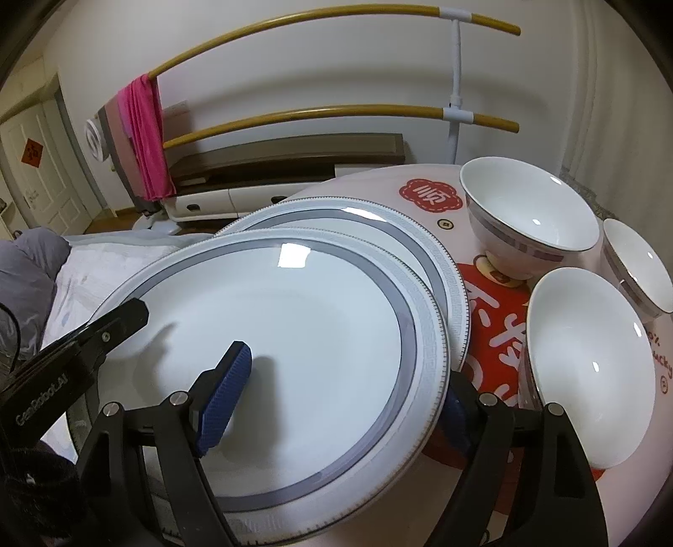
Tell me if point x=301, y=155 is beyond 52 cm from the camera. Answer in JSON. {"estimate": true}
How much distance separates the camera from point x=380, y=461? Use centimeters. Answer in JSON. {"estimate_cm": 6.6}
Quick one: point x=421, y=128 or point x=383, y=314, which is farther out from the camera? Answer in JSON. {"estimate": "point x=421, y=128"}
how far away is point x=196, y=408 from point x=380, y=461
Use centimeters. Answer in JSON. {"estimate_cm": 6.0}
